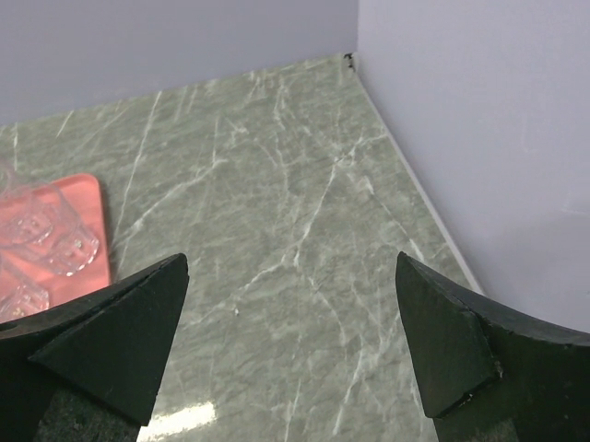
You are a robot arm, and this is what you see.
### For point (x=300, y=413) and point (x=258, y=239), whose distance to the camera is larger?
Point (x=258, y=239).

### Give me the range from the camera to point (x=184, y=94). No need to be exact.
~61 cm.

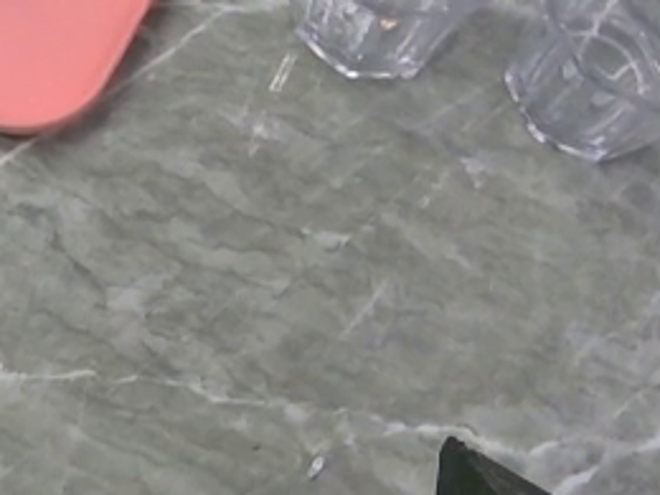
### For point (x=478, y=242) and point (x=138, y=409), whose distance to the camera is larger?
Point (x=478, y=242).

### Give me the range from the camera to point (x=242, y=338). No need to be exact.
~35 cm.

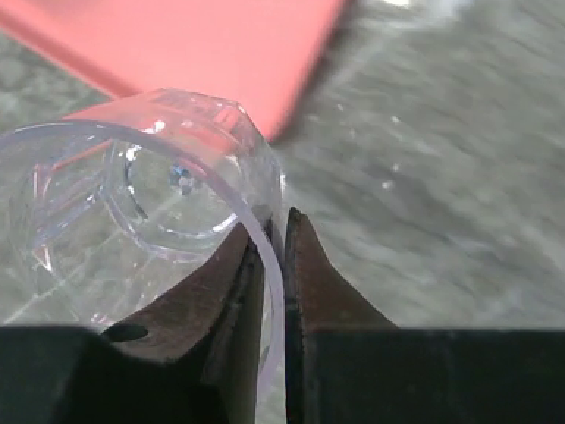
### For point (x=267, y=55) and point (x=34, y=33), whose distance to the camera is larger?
Point (x=34, y=33).

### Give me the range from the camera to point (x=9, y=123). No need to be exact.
~33 cm.

